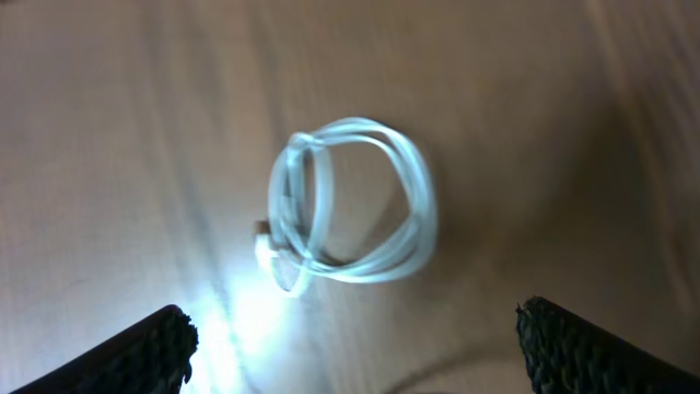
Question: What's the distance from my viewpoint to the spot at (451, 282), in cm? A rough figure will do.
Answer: approximately 19 cm

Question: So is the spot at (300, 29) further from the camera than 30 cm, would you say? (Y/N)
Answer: N

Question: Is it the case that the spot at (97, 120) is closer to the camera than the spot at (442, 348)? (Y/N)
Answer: N

